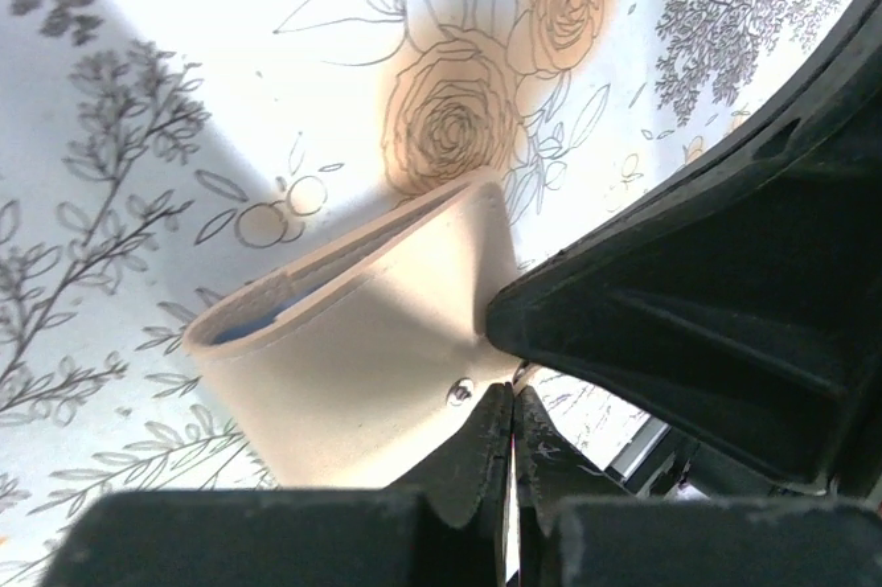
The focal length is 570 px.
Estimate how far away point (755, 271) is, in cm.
10.2
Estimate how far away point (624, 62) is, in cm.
16.1
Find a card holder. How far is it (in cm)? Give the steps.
Location: (335, 351)
Edge pixels: (240, 424), (496, 293)
Size in pixels = sqrt((496 - 240)**2 + (424 - 293)**2) = 288 px
Real size ~ 6.3 cm
Depth = focal length * real size / size in pixels = 570 * 6.3 / 288 = 12.5 cm
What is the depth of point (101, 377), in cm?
10.0
